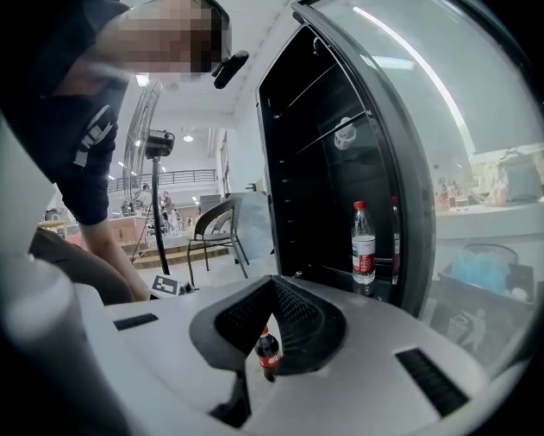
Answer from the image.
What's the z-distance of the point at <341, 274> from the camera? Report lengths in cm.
about 39.3 centimeters
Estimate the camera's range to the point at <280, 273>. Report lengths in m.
about 0.426 meters
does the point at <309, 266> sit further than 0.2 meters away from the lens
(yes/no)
yes
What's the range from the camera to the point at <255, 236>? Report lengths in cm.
about 161.2 centimeters
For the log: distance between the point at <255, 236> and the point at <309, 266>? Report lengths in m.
about 1.188 meters
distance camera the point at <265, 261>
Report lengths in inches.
about 57.8 inches
